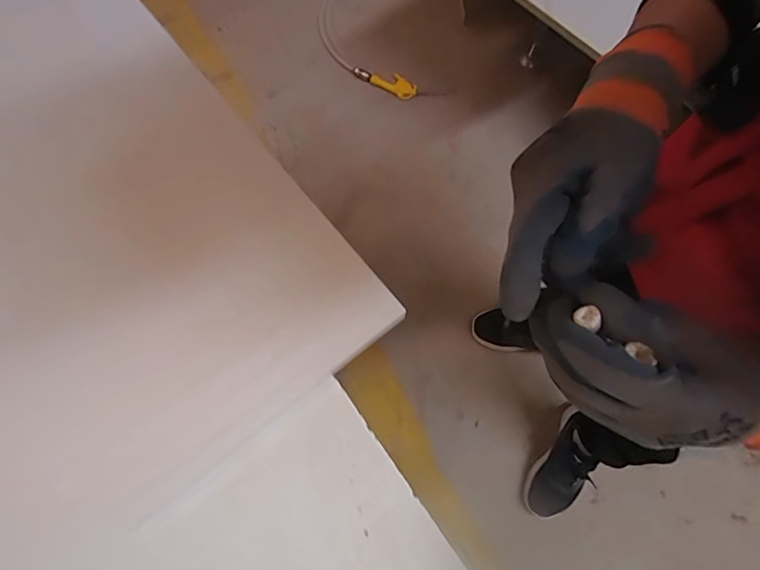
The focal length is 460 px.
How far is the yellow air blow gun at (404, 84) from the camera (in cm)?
130.0
